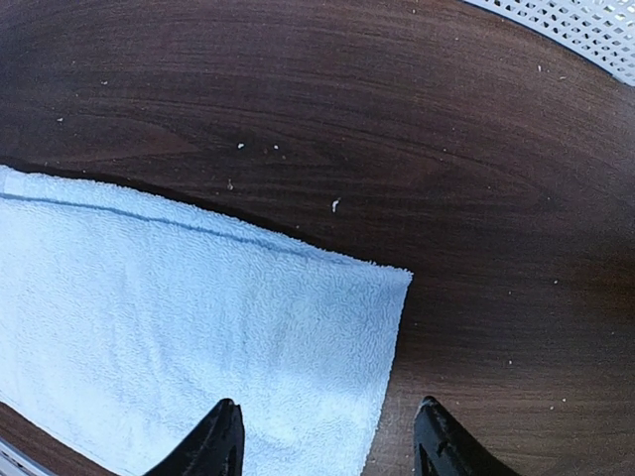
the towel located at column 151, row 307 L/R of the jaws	Left.
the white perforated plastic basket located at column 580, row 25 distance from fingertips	11.6 inches.
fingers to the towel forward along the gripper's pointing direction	3.0 inches.
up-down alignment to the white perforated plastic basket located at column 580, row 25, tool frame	Up 6.5 inches.
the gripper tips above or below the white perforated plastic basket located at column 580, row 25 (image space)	Below.
